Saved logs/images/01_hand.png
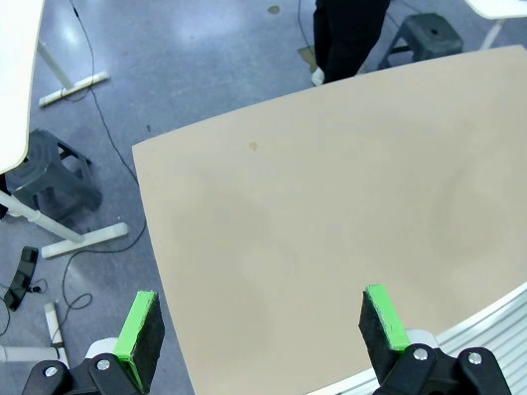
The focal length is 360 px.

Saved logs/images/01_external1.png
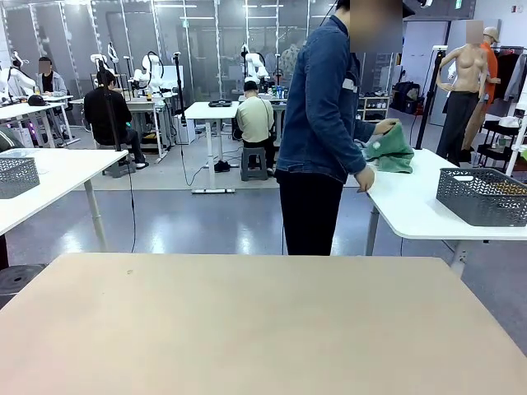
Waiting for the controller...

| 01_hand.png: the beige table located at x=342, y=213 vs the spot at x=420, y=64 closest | beige table located at x=342, y=213 |
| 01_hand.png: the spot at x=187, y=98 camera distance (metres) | 1.90 |
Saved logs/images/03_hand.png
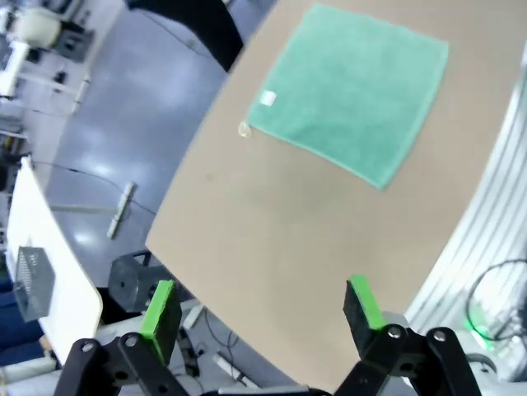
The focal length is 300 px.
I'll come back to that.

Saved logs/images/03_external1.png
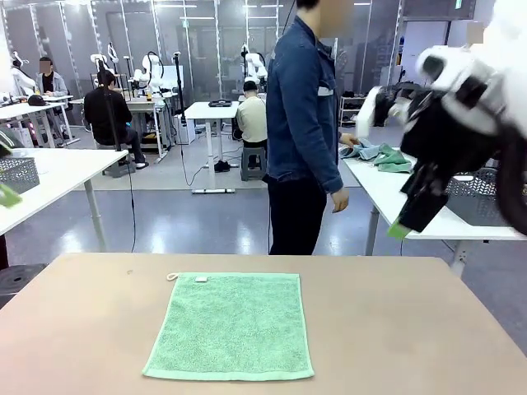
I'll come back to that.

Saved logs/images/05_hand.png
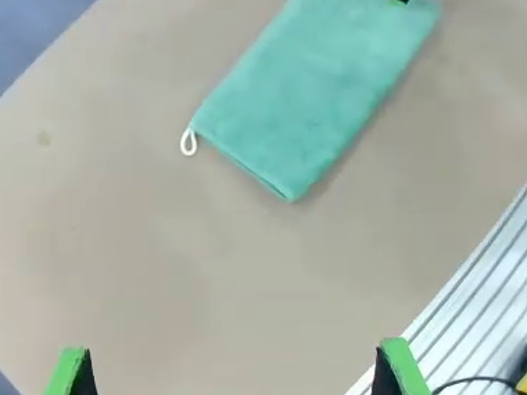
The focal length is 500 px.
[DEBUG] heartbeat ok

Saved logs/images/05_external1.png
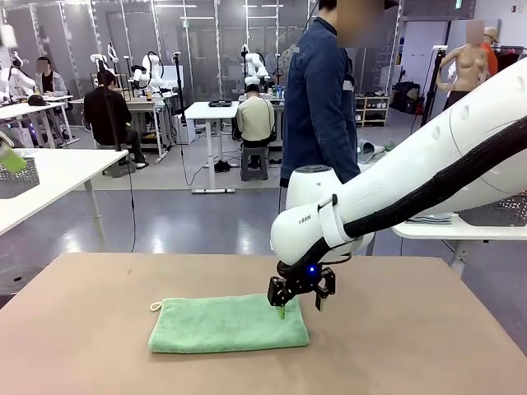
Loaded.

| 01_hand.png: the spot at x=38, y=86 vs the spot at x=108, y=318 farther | spot at x=38, y=86 |
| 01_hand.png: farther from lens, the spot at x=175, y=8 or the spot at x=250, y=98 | spot at x=175, y=8 |
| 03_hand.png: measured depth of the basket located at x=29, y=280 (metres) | 1.02 |
